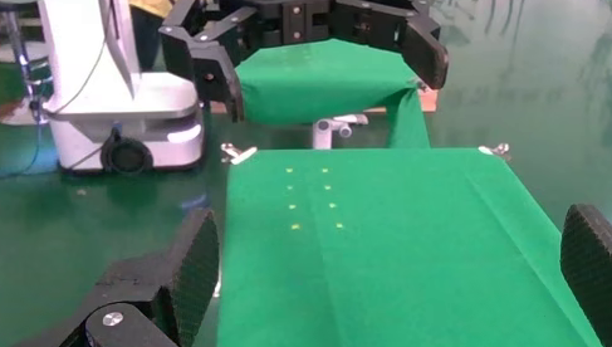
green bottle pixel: not in this picture
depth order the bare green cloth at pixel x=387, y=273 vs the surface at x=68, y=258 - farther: the surface at x=68, y=258
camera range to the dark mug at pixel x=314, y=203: not in view
